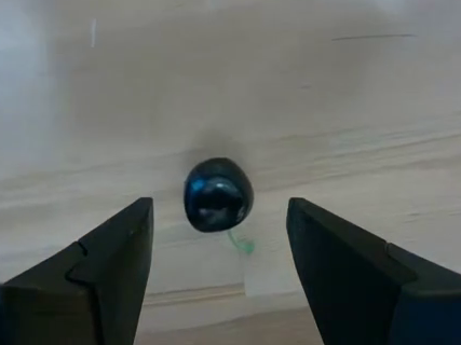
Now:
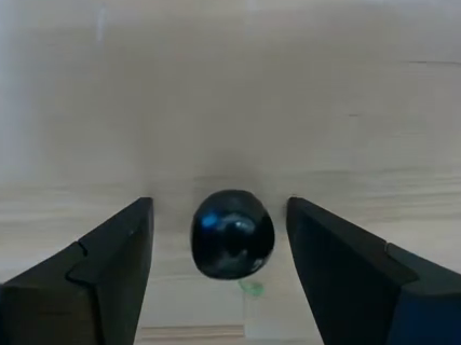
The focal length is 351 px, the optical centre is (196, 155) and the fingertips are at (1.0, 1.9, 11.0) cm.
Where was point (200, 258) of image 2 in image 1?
[194, 218]
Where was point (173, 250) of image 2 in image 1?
[171, 219]
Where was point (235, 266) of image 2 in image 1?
[223, 221]
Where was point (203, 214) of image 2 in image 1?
[192, 179]
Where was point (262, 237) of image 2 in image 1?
[242, 194]
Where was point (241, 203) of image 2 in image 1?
[223, 167]
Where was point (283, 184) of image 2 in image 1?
[257, 151]
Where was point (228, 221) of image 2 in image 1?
[213, 183]
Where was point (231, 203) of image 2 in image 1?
[215, 168]
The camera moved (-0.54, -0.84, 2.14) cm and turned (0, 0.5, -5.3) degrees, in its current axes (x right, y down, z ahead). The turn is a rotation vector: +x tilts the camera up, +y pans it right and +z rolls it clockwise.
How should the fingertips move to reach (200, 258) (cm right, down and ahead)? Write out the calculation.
Match in image 1: (194, 218)
Lens distortion: small
With the camera's turn undone = (194, 218) rotated by (0, -0.5, 5.3) degrees = (185, 217)
Disparity in y = 217 − 258 = -41 px
Pixels from centre = 217 − 155 = 62 px
Depth = (focal length × move down − pixels from centre × move ahead) / disparity = (351 × (-0.84) − 62 × 2.14) / (-41) = (-294.84 − 132.68) / (-41) = -427.52 / (-41) = 10.4 cm
Right of the camera = (x − centre x) × depth / focal length = (200 − 196) × 10.4 / 351 = 0.1 cm
Down from the camera = (y − centre y) × depth / focal length = (258 − 155) × 10.4 / 351 = 3.1 cm
Offset = (right, down, depth) − fingertips = (0.1, 3.1, 10.4) − (1.0, 1.9, 11.0) = (-0.9, 1.2, -0.6) cm
Would closing now pinch that exact spot? yes
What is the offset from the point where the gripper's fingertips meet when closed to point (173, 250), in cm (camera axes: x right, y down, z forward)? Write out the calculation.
Match in image 1: (171, 219)
Lens distortion: small
With the camera's turn undone = (171, 219) rotated by (0, -0.5, 5.3) degrees = (162, 216)
Disparity in y = 216 − 250 = -34 px
Pixels from centre = 216 − 155 = 61 px
Depth = (focal length × move down − pixels from centre × move ahead) / disparity = (351 × (-0.84) − 61 × 2.14) / (-34) = (-294.84 − 130.54) / (-34) = -425.38 / (-34) = 12.5 cm
Right of the camera = (x − centre x) × depth / focal length = (173 − 196) × 12.5 / 351 = -0.8 cm
Down from the camera = (y − centre y) × depth / focal length = (250 − 155) × 12.5 / 351 = 3.4 cm
Offset = (right, down, depth) − fingertips = (-0.8, 3.4, 12.5) − (1.0, 1.9, 11.0) = (-1.8, 1.5, 1.5) cm
Would closing now pinch that exact spot? no
